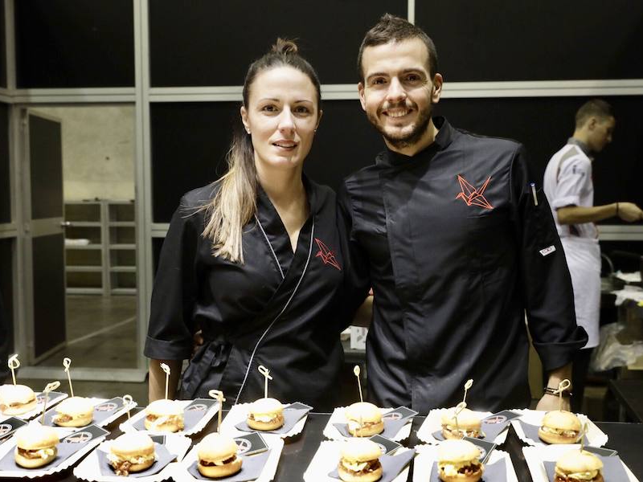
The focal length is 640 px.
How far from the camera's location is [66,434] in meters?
1.45

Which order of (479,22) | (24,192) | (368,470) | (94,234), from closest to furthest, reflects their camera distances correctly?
(368,470), (479,22), (24,192), (94,234)

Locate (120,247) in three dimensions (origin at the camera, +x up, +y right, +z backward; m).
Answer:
(-0.10, -2.97, -9.47)

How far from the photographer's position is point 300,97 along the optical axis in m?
1.83

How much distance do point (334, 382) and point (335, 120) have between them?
8.84 feet

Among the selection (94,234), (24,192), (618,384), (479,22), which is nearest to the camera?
(618,384)

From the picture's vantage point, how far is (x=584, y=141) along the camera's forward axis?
363 centimetres

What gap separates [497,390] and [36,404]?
1.21 m

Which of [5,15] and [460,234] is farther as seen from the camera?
[5,15]

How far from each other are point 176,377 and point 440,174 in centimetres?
98

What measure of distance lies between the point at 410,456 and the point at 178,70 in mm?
3631

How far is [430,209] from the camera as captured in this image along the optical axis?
181 cm

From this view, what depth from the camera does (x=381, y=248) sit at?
1.85 metres

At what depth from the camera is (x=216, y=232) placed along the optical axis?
5.94 ft

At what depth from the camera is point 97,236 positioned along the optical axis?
969cm

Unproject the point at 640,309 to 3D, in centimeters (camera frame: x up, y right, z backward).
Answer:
(-36, 170, -335)

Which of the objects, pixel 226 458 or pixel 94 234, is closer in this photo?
pixel 226 458

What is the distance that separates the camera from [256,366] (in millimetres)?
1760

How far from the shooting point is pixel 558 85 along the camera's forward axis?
13.3 ft

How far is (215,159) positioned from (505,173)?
2.88 metres

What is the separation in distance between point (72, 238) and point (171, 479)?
30.2ft

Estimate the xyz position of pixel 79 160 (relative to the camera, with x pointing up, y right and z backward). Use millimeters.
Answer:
(1281, -3830, -10192)

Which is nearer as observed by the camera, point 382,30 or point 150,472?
point 150,472
